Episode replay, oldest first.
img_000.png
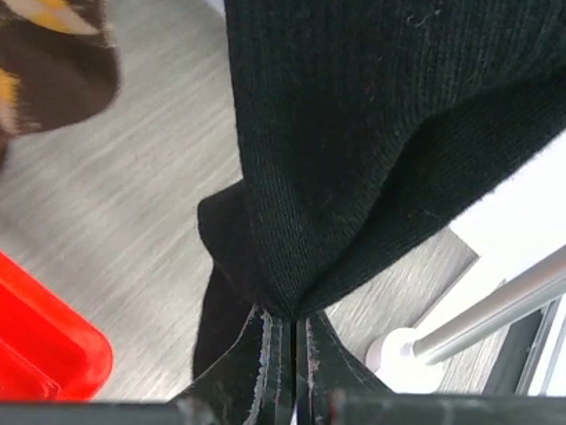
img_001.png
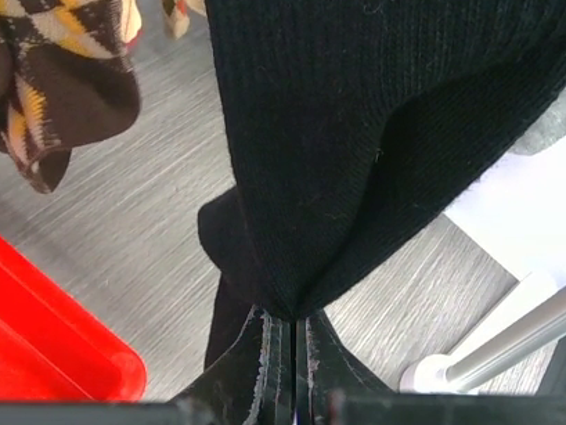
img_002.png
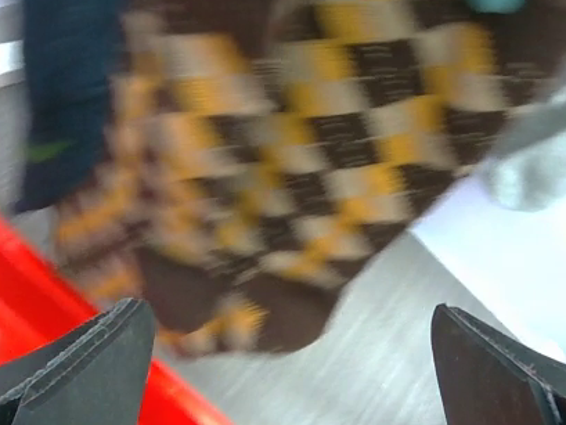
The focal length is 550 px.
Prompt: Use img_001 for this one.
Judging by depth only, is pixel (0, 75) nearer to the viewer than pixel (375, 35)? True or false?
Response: false

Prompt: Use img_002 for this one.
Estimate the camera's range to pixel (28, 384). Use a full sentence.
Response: Measured from the camera, pixel (28, 384) is 8.6 cm away.

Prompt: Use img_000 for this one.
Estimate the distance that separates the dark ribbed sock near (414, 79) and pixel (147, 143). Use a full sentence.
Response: The distance from the dark ribbed sock near (414, 79) to pixel (147, 143) is 39.1 cm.

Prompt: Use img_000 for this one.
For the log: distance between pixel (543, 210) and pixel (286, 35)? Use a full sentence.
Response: Measured point to point, pixel (543, 210) and pixel (286, 35) are 51.8 cm apart.

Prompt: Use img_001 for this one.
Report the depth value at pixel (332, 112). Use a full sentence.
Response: The distance between the lens and pixel (332, 112) is 9.6 cm.

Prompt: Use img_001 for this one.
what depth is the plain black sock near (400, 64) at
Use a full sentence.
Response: From the look of it, the plain black sock near (400, 64) is 8.7 cm from the camera.

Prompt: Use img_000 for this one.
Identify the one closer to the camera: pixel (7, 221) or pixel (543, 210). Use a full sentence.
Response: Depth-wise, of pixel (7, 221) and pixel (543, 210), the nearer is pixel (7, 221).

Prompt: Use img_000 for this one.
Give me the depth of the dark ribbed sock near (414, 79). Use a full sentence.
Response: The depth of the dark ribbed sock near (414, 79) is 9.0 cm.

